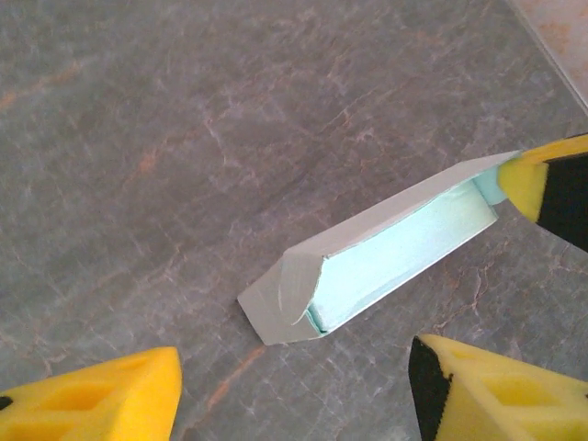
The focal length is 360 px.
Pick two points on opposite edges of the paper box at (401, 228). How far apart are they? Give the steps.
Real size ≈ 20.1 cm
Edges: (254, 327), (516, 152)
Size in the image = √((516 − 254)² + (327 − 152)²) = 315 px
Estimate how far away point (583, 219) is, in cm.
17.9
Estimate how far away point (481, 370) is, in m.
0.071
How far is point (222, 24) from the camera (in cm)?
35.7
